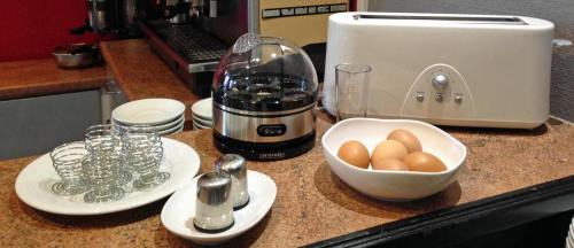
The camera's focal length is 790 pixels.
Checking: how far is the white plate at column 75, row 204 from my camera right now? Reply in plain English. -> Depth: 1.04m.
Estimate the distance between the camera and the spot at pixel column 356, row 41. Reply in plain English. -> About 1.29m from the camera.
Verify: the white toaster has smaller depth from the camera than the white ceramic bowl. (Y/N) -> N
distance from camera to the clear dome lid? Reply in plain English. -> The depth is 1.30m.
